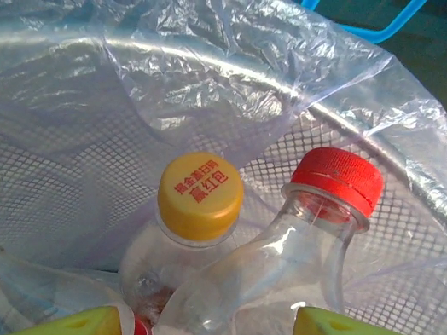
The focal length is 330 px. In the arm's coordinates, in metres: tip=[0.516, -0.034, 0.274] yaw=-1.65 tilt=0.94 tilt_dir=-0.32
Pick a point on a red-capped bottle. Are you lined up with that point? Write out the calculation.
Red-capped bottle: at (262, 273)
Where the gripper would land if lowered vertically: (197, 328)
Gap right in the image ≈ 0.021 m
Gap up in the image ≈ 0.018 m
Image right, in the arm's axes = (cos(yaw), sin(yaw)) = (cos(-1.65), sin(-1.65)) = (-0.079, -0.997)
Image up, in the arm's axes = (-sin(yaw), cos(yaw)) = (0.997, -0.079)
Move = gap right × image right + gap up × image up = 0.021 × (-0.079, -0.997) + 0.018 × (0.997, -0.079) = (0.016, -0.022) m
Goal = tip + move = (0.516, -0.034) + (0.016, -0.022) = (0.532, -0.056) m
Length of the move = √(0.016² + (-0.022)²) = 0.027 m
Lined up (within 0.02 m)? 0.027 ≥ 0.02, so no
